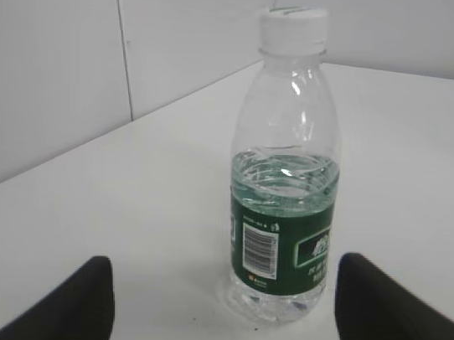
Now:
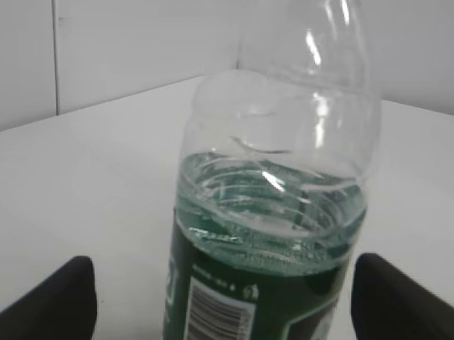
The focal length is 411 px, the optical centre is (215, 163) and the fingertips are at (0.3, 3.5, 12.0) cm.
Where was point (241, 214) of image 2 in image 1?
[268, 187]
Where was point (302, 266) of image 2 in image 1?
[304, 211]
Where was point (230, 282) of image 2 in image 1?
[264, 223]
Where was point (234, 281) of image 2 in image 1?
[266, 222]
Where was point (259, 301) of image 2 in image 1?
[280, 232]
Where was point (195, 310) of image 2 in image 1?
[247, 240]
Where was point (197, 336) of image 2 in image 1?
[250, 255]
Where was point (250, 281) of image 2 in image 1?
[273, 221]
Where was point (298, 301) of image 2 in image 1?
[302, 230]
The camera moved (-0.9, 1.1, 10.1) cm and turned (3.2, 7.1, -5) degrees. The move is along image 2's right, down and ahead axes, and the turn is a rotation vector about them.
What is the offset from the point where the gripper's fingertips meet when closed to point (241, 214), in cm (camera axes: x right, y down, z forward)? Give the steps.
Same point in image 1: (268, 187)
Lens distortion: small
Without the rotation = (268, 187) rotated by (-3.2, -7.1, 5) degrees = (214, 212)
Shift in x = 214 - 241 = -27 px
Pixels from centre = 214 - 215 = -1 px
Depth = (focal length * move right - pixels from centre * move ahead) / shift = (411 * (-0.9) - (-1) * 10.1) / (-27) = (-369.9 - (-10.1)) / (-27) = -359.8 / (-27) = 13.3 cm
Right of the camera = (x - centre x) * depth / focal length = (241 - 215) * 13.3 / 411 = 0.8 cm
Down from the camera = (y - centre y) * depth / focal length = (214 - 163) * 13.3 / 411 = 1.7 cm
From the fingertips = (right, down, depth) - fingertips = (0.8, 1.7, 13.3) - (0.3, 3.5, 12.0) = (0.5, -1.8, 1.3) cm
Is that point where the fingertips would close? no
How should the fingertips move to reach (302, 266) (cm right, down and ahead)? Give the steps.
Same point in image 1: (304, 211)
Lens distortion: small
Without the rotation = (304, 211) rotated by (-3.2, -7.1, 5) degrees = (247, 239)
Shift in x = 247 - 302 = -55 px
Pixels from centre = 247 - 215 = 32 px
Depth = (focal length * move right - pixels from centre * move ahead) / shift = (411 * (-0.9) - 32 * 10.1) / (-55) = (-369.9 - 323.2) / (-55) = -693.1 / (-55) = 12.6 cm
Right of the camera = (x - centre x) * depth / focal length = (302 - 215) * 12.6 / 411 = 2.7 cm
Down from the camera = (y - centre y) * depth / focal length = (266 - 163) * 12.6 / 411 = 3.2 cm
From the fingertips = (right, down, depth) - fingertips = (2.7, 3.2, 12.6) - (0.3, 3.5, 12.0) = (2.4, -0.3, 0.6) cm
Is that point where the fingertips would close? maybe
